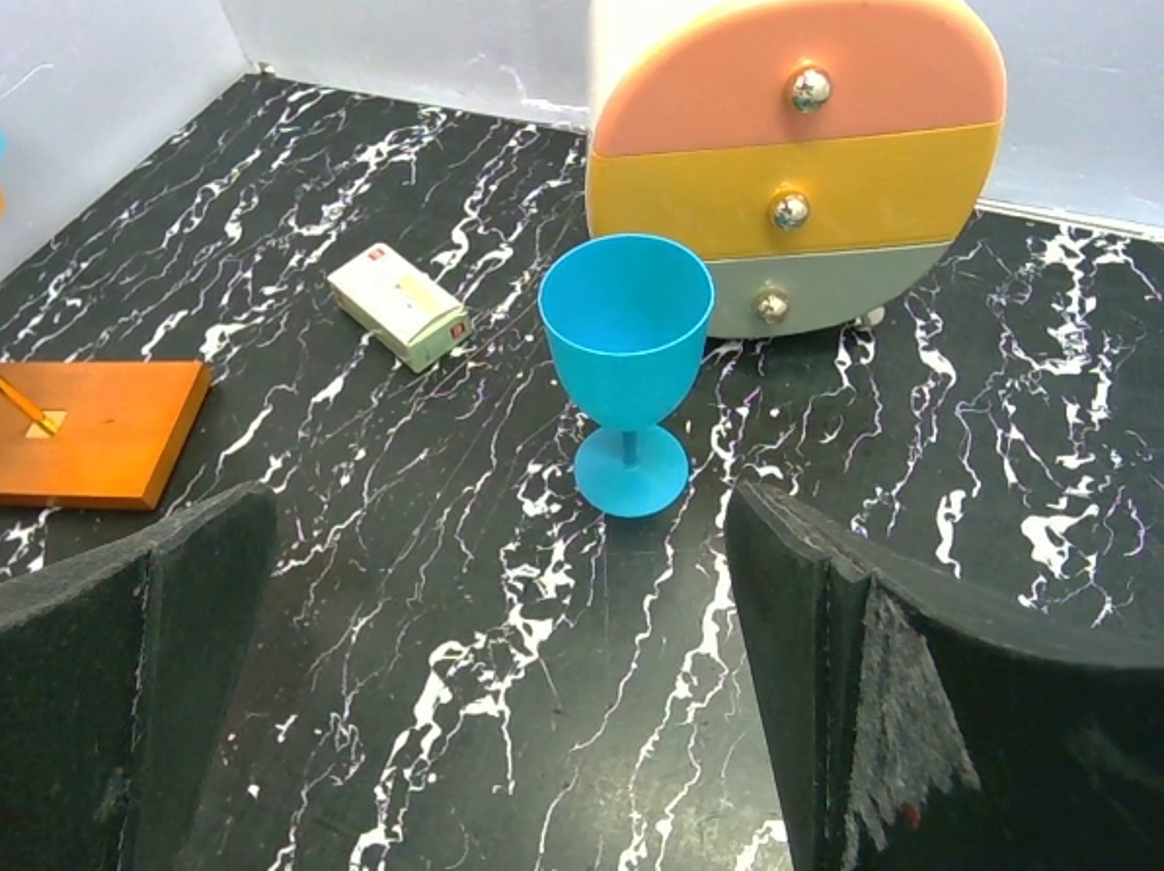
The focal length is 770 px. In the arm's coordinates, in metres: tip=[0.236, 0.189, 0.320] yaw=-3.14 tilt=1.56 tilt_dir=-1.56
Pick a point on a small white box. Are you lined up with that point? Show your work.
Small white box: at (394, 301)
Where the gripper would land if lowered vertically: (608, 817)
Error right in the image: about -0.133 m
Error up in the image: about 0.345 m
Image right, in the arm's axes = (cos(yaw), sin(yaw)) = (cos(-3.14), sin(-3.14)) = (-1.000, -0.002)
Image up, in the arm's axes = (-sin(yaw), cos(yaw)) = (0.002, -1.000)
Move = error right * image right + error up * image up = -0.133 * (-1.000, -0.002) + 0.345 * (0.002, -1.000) = (0.134, -0.345) m
Target = tip + move = (0.236, 0.189) + (0.134, -0.345) = (0.370, -0.156) m
Distance to move = sqrt(0.134^2 + (-0.345)^2) = 0.370 m
Lined up (within 0.02 m)? 0.370 >= 0.02, so no
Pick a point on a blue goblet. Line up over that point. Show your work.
Blue goblet: at (628, 297)
Where the gripper would land if lowered vertically: (608, 817)
Error right in the image: about 0.036 m
Error up in the image: about 0.228 m
Image right, in the arm's axes = (cos(yaw), sin(yaw)) = (cos(-3.14), sin(-3.14)) = (-1.000, -0.002)
Image up, in the arm's axes = (-sin(yaw), cos(yaw)) = (0.002, -1.000)
Move = error right * image right + error up * image up = 0.036 * (-1.000, -0.002) + 0.228 * (0.002, -1.000) = (-0.036, -0.228) m
Target = tip + move = (0.236, 0.189) + (-0.036, -0.228) = (0.200, -0.039) m
Distance to move = sqrt((-0.036)^2 + (-0.228)^2) = 0.231 m
Lined up before moving (within 0.02 m)? 0.231 >= 0.02, so no
